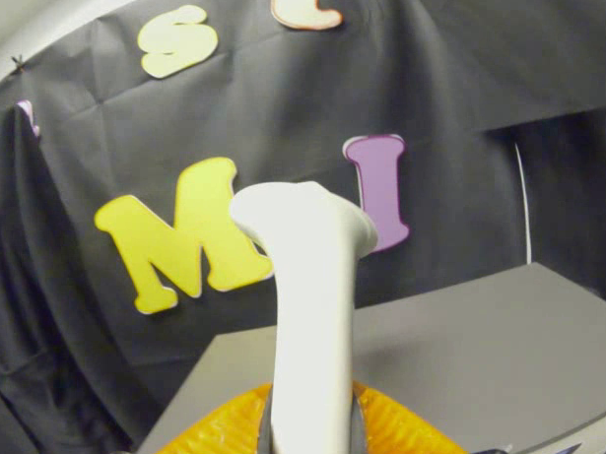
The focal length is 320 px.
**Question:** Work out how far the spot at column 284, row 70 is from the camera's viewpoint.
**Answer:** 60.1 centimeters.

**Question:** Taking the spot at column 529, row 94 as the closer one, how much farther is the spot at column 178, row 204?
**Answer:** 26.5 centimeters.

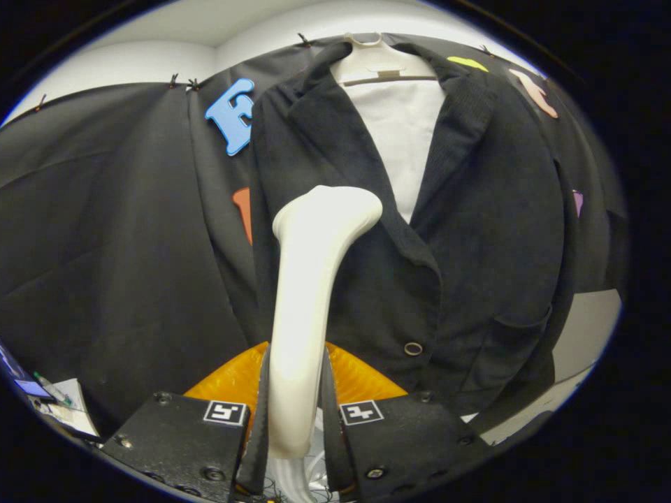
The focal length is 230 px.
**Question:** Work out how far the spot at column 429, row 121 is from the camera's viewpoint.
**Answer:** 18.2 centimeters.

**Question:** Taking the spot at column 128, row 191 as the closer one, how much farther is the spot at column 158, row 198?
**Answer:** 11.0 centimeters.

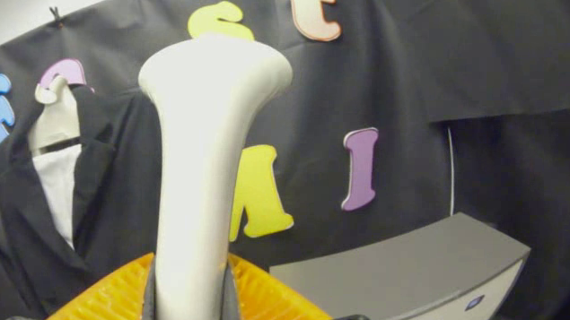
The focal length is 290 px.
**Question:** Work out how far the spot at column 191, row 244 is from the camera's viewpoint.
**Answer:** 11.1 centimeters.

